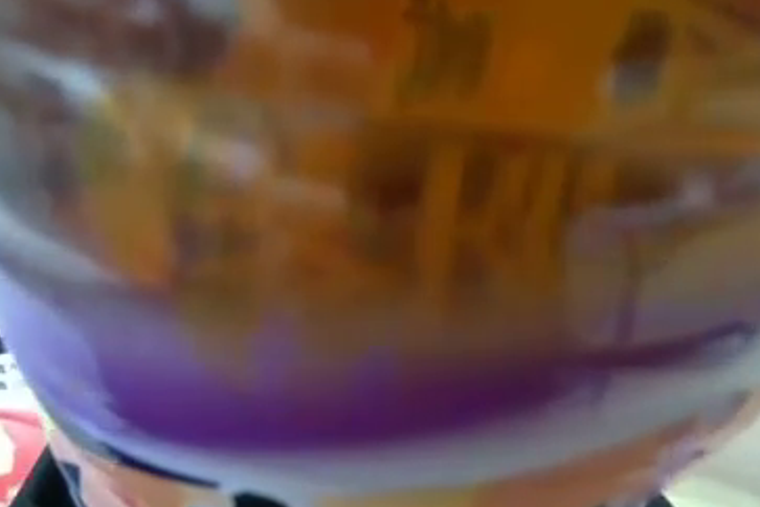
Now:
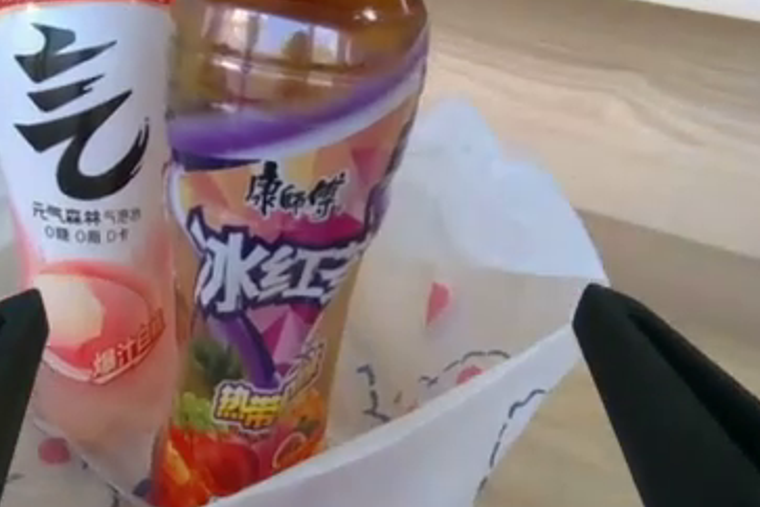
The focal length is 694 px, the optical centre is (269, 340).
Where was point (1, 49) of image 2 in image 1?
out of view
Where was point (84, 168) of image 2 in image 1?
out of view
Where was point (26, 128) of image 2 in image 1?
out of view
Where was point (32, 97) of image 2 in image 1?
out of view
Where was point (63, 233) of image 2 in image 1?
out of view
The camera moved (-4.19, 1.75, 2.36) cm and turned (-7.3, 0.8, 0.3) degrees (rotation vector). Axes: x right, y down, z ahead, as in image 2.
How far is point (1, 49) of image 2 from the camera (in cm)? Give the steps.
Same point in image 1: out of view, so can't triangulate
Depth ≈ 18.3 cm
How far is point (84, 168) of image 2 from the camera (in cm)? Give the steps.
Same point in image 1: out of view, so can't triangulate
Depth ≈ 19.8 cm
